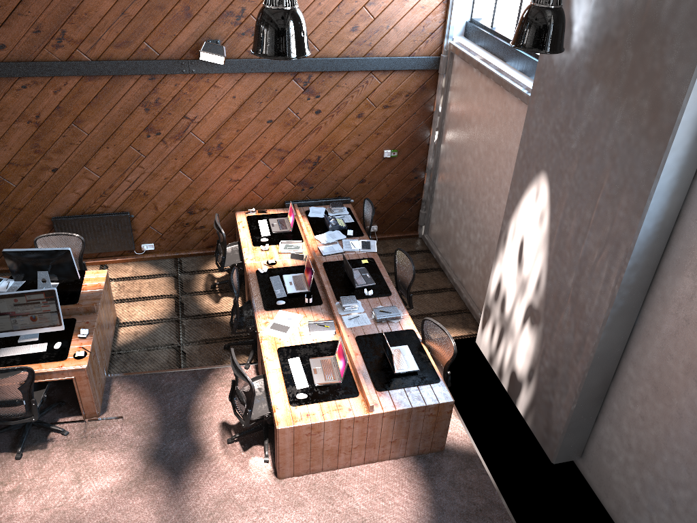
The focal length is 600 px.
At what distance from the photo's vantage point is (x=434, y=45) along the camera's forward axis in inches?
325

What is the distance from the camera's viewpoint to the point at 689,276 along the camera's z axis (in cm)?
455

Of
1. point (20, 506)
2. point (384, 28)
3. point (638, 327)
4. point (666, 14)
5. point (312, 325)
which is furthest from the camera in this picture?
point (384, 28)

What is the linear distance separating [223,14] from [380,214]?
3748mm

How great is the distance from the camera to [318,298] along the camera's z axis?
281 inches

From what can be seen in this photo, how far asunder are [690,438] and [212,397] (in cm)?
465

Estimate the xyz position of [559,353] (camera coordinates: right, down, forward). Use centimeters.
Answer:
(201, 88, 577)

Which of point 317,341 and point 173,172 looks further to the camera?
point 173,172

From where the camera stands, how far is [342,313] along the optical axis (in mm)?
6923

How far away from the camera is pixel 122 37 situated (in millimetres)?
7254

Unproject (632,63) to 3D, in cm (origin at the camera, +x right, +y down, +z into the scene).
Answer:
(210, -146, 447)

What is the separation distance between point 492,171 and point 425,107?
1.83 metres

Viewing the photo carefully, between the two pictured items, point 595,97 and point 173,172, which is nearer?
point 595,97

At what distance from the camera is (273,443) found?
246 inches

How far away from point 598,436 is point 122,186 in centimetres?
661

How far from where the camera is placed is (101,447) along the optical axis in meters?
6.10

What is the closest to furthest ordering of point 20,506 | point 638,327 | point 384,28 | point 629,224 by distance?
point 629,224, point 638,327, point 20,506, point 384,28

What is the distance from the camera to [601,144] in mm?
4898

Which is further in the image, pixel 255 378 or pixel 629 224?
pixel 255 378

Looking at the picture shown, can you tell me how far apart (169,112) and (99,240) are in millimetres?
2121

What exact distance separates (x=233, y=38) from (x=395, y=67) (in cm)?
220

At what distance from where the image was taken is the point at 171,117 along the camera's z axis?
26.0 ft

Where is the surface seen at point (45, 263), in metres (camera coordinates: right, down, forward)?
(-3.41, 0.03, 6.79)
